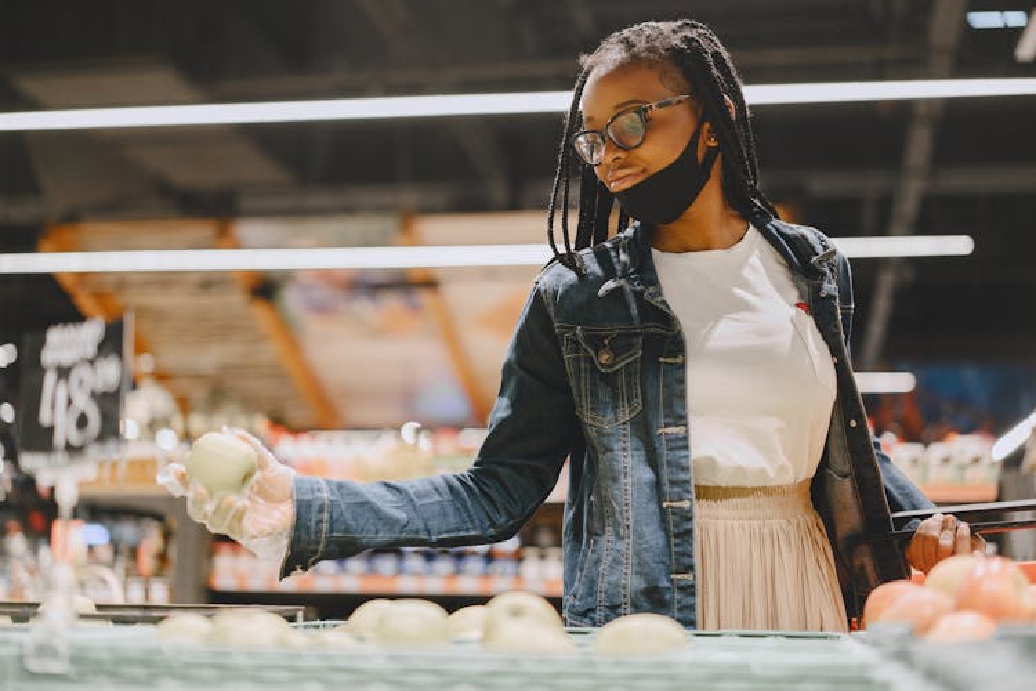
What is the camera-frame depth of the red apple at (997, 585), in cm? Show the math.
Edge pixels: (956, 599), (1029, 599)
True span across the view ≈ 7.4 cm
Span in the image = 1029 − 956 = 73 px
Focal length ≈ 1110 px
Depth = focal length × true span ÷ span in the image = 1110 × 7.4 ÷ 73 = 112.5 cm
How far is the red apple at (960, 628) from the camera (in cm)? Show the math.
Edge pixels: (925, 634), (996, 628)
True span across the view ≈ 6.5 cm
Span in the image = √((996 − 925)² + (634 − 628)²) = 71 px
Depth = focal length × true span ÷ span in the image = 1110 × 6.5 ÷ 71 = 101.6 cm
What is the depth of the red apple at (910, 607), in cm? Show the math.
Edge pixels: (875, 623), (953, 604)
True span across the view ≈ 8.2 cm
Span in the image = √((953 − 875)² + (623 − 604)²) = 80 px
Depth = focal length × true span ÷ span in the image = 1110 × 8.2 ÷ 80 = 113.8 cm
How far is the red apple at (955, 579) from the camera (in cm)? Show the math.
Edge pixels: (981, 554), (948, 597)
True span across the view ≈ 6.0 cm
Span in the image = √((981 − 948)² + (597 − 554)²) = 54 px
Depth = focal length × true span ÷ span in the image = 1110 × 6.0 ÷ 54 = 123.3 cm
